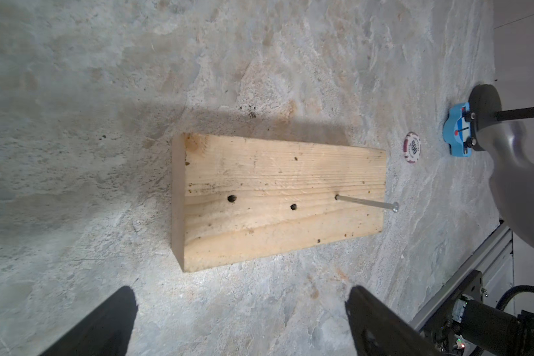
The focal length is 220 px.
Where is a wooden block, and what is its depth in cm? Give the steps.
Pixel: (283, 179)
Edge pixels: (279, 141), (279, 253)
Apparent size = 253 - 141 = 112 px
True size ≈ 7.5 cm
Distance from the camera = focal length · true size / apparent size = 220 · 7.5 / 112 = 14.7 cm
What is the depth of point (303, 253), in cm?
22.4
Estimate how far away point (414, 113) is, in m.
0.308
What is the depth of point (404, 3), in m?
0.288
